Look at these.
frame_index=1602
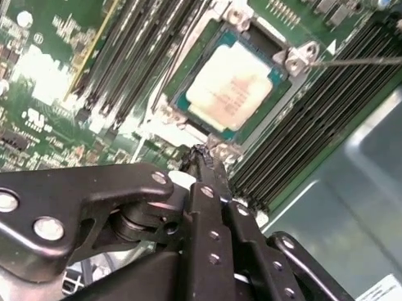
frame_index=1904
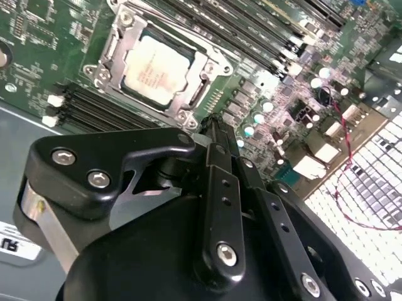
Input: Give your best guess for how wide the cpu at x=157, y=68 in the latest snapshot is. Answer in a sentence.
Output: The real width of the cpu at x=157, y=68 in the latest snapshot is roughly 4.9 cm.
